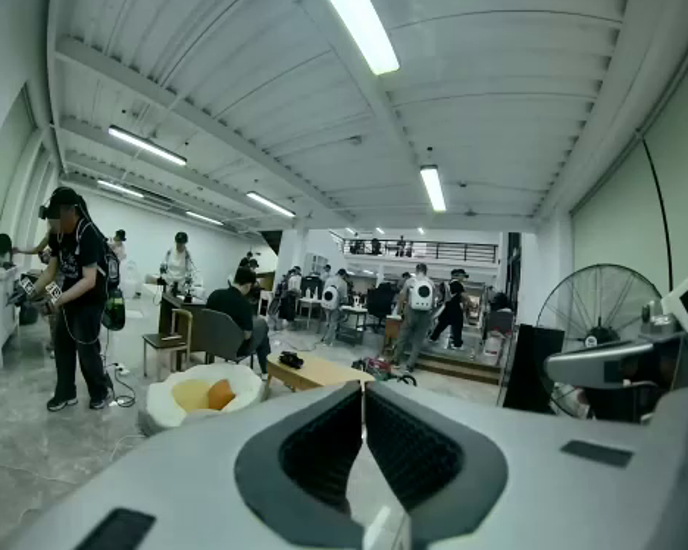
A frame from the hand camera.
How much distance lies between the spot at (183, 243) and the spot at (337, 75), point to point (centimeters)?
258.1 cm
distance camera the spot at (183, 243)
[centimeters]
Around 252.1 cm.
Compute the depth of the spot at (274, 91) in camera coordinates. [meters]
About 1.757 m from the camera.
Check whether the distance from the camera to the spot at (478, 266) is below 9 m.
Yes.
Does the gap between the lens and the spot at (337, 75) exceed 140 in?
No.
